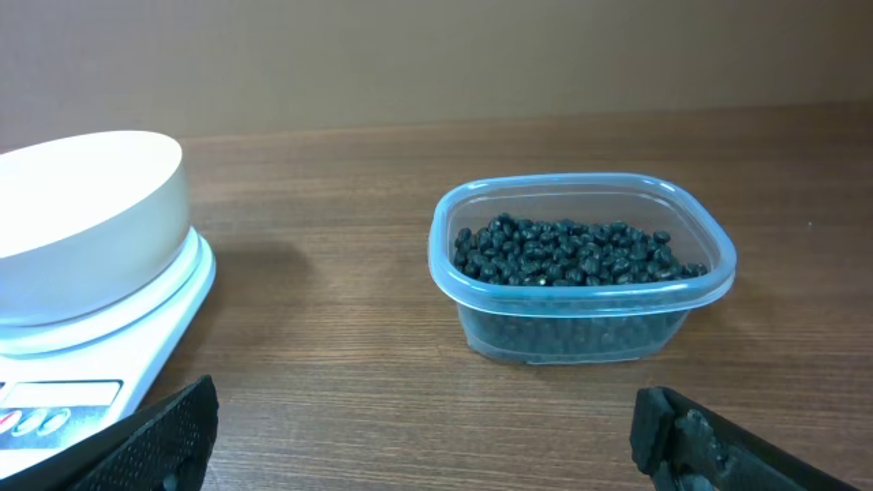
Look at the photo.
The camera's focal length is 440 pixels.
Q: If the robot picked up the small white scale seen at (x=83, y=353) and carried it over to the white bowl seen at (x=92, y=186), would it move up or down in the image?
A: up
Q: To back off from the white bowl seen at (x=92, y=186), should the gripper slide right or left?
A: right
Q: Please indicate whether the small white scale seen at (x=83, y=353) is to the right or left of the gripper jaws in the image.
A: left
Q: Moving forward 300 millimetres, would the gripper's fingertips stop short of the small white scale seen at (x=83, y=353)?
A: nope
Q: Would 200 millimetres of travel straight ahead put the fingertips further forward than the white bowl seen at (x=92, y=186)?
A: nope
